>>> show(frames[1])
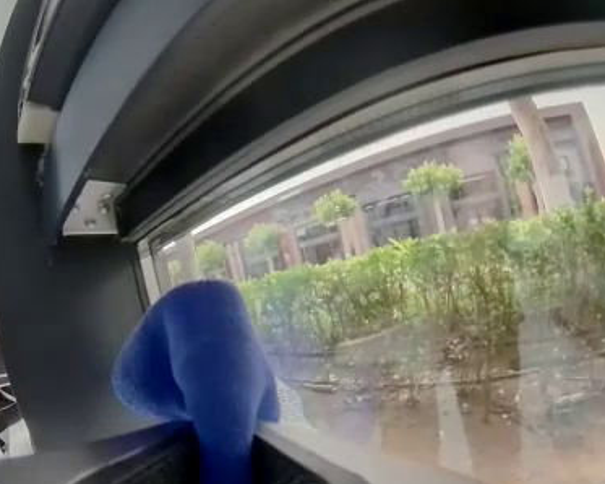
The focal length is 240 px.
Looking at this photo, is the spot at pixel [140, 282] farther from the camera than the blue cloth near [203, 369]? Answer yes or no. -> Yes
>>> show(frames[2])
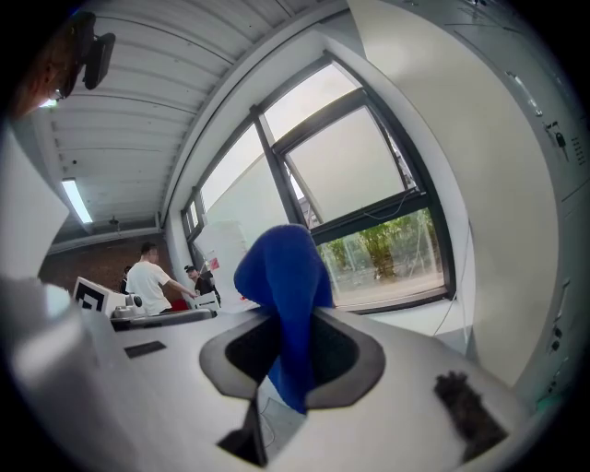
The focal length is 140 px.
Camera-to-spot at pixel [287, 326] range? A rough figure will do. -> 86 mm
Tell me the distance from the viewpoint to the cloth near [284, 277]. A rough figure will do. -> 94 mm
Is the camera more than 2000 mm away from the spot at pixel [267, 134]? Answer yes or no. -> No
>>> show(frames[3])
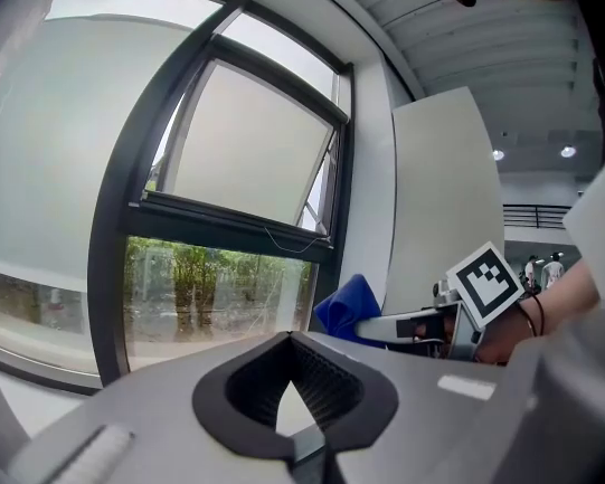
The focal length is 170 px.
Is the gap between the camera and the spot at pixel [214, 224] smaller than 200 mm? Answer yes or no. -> No
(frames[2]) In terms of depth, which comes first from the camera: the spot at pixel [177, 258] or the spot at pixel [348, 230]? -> The spot at pixel [348, 230]
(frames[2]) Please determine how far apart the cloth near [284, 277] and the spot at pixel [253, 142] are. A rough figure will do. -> 1701 mm
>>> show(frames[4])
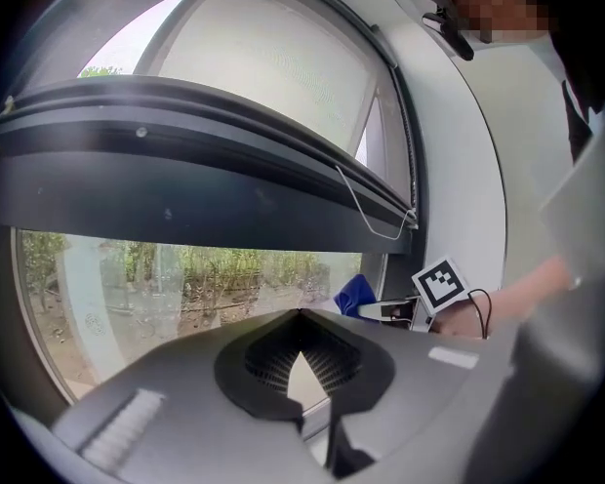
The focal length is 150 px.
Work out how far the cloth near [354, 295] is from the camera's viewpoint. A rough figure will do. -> 268 mm
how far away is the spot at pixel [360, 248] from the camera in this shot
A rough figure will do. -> 245 mm
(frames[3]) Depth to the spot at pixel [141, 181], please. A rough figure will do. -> 351 mm
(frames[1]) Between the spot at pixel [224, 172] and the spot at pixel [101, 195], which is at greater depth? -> The spot at pixel [101, 195]
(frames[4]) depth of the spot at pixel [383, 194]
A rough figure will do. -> 254 mm
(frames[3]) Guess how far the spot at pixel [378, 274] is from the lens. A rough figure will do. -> 689 mm
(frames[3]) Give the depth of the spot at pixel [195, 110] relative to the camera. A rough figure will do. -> 568 mm
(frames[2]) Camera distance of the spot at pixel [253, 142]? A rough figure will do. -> 1334 mm
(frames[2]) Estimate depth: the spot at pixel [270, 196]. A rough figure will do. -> 1270 mm
